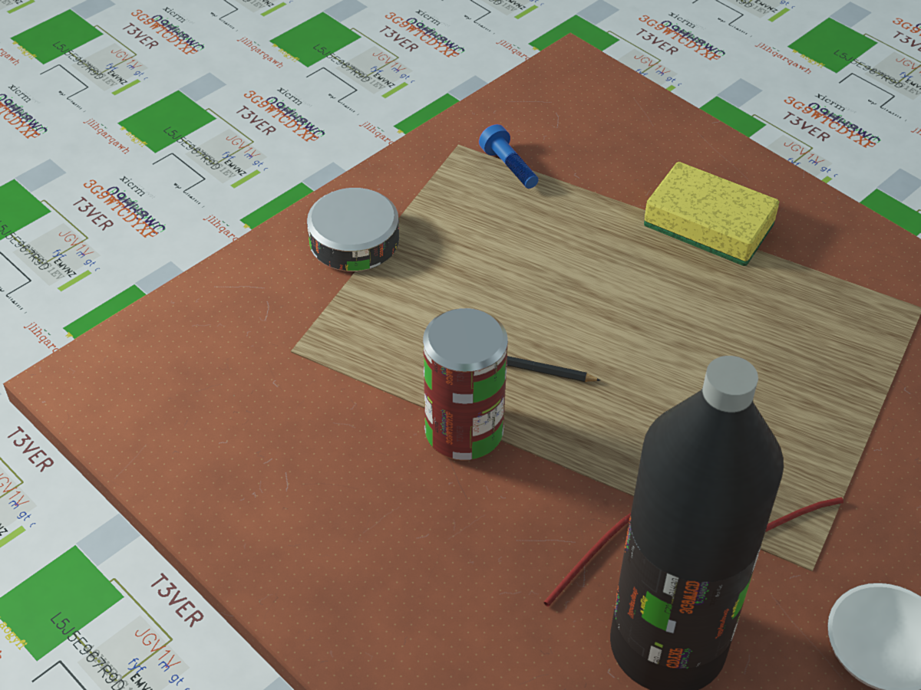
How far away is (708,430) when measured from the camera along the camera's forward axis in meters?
0.82

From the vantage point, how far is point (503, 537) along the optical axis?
110.5 cm

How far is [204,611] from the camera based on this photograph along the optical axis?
2.06 metres

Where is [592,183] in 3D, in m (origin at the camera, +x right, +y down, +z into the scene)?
(0.132, -0.160, 1.381)

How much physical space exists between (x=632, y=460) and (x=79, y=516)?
4.161ft

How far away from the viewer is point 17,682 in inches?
78.07

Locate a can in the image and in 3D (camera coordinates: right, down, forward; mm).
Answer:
(353, 229), at (-99, -107, 1283)

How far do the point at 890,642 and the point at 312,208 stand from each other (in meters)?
0.64

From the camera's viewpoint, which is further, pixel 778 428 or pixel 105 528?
pixel 105 528

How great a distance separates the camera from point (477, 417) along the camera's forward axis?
110.7cm

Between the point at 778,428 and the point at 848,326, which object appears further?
the point at 848,326

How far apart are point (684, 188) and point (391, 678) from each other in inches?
22.23

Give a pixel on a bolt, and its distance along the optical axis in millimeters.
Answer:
(500, 147), 1381 millimeters

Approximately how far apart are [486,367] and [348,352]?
204 mm

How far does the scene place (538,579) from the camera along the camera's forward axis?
3.543ft

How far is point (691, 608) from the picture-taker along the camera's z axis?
36.39 inches

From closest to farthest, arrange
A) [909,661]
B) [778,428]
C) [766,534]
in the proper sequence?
[909,661] < [766,534] < [778,428]

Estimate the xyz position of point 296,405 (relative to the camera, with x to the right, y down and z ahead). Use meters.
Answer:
(-0.141, 0.052, 1.193)

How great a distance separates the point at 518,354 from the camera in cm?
123.0
